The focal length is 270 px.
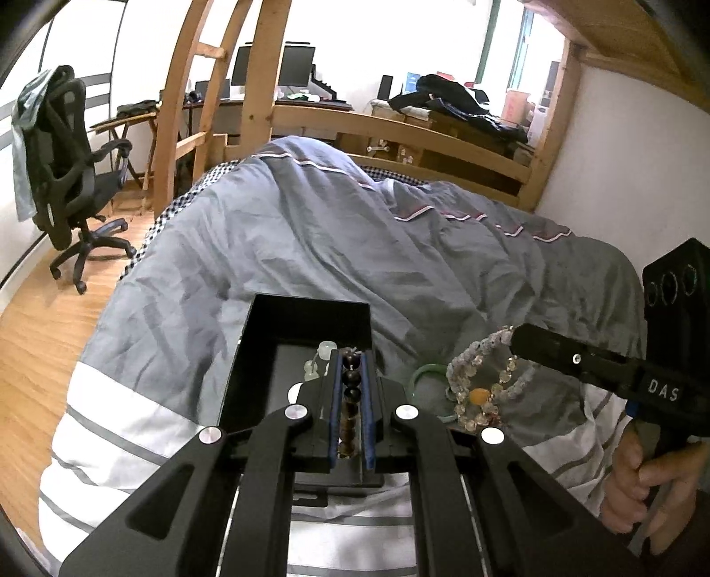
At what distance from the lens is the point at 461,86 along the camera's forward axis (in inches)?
32.43

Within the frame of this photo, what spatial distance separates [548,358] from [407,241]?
35.3cm

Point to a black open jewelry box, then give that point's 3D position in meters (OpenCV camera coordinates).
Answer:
(266,337), at (-0.093, 0.046, 0.287)

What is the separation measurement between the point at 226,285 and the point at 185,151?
508 mm

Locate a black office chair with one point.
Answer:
(71, 178)

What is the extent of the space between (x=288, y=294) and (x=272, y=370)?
0.355 ft

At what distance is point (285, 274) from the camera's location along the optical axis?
352 mm

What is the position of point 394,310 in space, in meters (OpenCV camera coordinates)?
(0.051, 0.018, 0.333)

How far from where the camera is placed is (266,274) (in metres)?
0.349

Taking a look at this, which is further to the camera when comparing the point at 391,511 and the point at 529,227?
the point at 529,227

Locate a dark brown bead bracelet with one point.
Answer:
[351,381]

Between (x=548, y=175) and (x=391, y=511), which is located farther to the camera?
(x=548, y=175)

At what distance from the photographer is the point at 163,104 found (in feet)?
1.204

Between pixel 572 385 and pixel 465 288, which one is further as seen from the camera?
pixel 465 288

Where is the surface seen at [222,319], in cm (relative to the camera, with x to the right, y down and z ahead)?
(-14.9, 2.7, 28.9)

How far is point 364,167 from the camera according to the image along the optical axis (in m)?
0.828

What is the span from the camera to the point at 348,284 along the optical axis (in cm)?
35.4

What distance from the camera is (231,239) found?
0.340 meters

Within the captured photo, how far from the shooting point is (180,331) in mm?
229

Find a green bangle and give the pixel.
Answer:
(426,371)

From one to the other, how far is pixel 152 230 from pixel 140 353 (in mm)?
446
